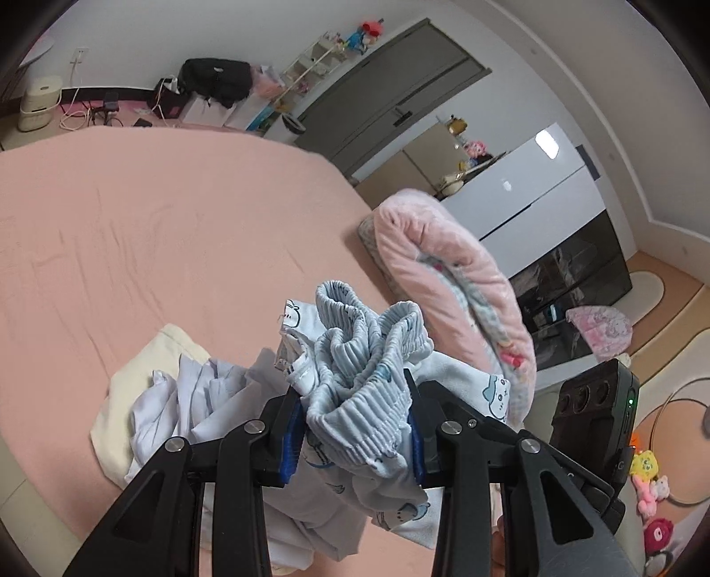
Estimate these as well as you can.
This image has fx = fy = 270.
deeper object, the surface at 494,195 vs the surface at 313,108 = the surface at 313,108
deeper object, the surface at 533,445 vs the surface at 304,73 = the surface at 304,73
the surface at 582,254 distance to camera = 5.1 ft
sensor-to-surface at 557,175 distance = 4.5 ft
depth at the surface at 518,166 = 4.8 ft
